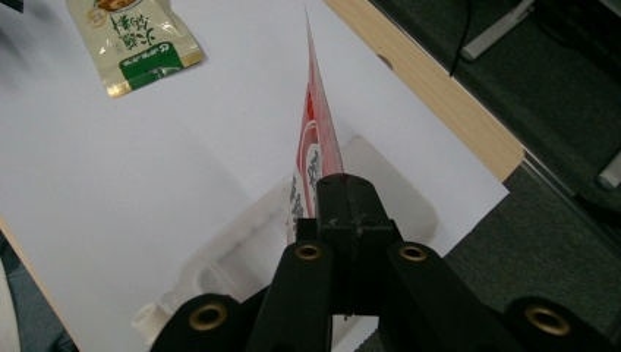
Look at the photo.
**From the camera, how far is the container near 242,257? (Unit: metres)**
0.358 m.

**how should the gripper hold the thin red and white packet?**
gently, without crushing it

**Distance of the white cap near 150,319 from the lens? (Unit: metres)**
0.185 m.

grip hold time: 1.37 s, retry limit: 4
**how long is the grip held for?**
1.37 s

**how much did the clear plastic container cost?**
can't tell from the photo

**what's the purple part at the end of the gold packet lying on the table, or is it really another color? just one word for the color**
green

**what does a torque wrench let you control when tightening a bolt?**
how much torque you apply

